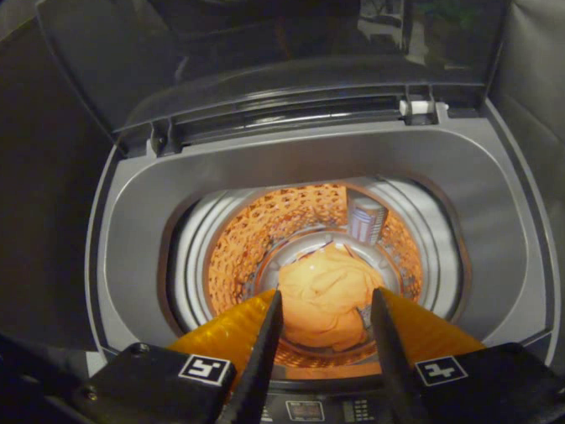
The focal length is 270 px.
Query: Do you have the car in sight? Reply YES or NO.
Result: NO
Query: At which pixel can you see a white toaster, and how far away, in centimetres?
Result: I can't spot any white toaster.
